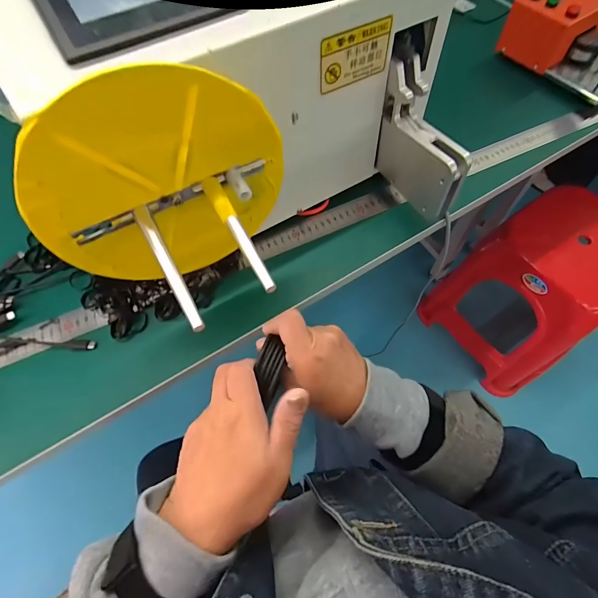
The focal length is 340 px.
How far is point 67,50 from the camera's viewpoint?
238 millimetres

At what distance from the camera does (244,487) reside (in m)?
0.210

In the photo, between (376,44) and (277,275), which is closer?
(376,44)

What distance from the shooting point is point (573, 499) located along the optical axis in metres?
0.237

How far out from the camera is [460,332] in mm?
1061

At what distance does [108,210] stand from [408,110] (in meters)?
0.336

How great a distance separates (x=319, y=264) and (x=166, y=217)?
218 millimetres

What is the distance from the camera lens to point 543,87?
57.0 centimetres

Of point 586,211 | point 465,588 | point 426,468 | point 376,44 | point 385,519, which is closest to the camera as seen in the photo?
point 465,588

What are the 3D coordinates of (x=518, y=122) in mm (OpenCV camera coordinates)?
(394, -316, 579)

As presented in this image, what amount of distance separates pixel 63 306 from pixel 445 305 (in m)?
1.011

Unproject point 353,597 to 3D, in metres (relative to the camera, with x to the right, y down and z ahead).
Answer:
(0.030, 0.161, 0.182)

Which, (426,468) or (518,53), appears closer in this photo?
(426,468)

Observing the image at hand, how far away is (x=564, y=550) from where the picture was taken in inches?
7.50

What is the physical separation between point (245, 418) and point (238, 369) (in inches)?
1.54

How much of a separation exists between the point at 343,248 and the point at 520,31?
0.509 metres

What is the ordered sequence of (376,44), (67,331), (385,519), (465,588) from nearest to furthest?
(465,588)
(385,519)
(376,44)
(67,331)

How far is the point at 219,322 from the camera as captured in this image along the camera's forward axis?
423 millimetres

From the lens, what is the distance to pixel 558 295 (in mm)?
706

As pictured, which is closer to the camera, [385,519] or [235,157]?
[385,519]

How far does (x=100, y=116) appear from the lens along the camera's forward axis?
0.216 metres

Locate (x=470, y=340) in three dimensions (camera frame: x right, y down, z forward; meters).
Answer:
(0.542, 0.131, 1.036)

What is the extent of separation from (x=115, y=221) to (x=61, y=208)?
0.127 ft
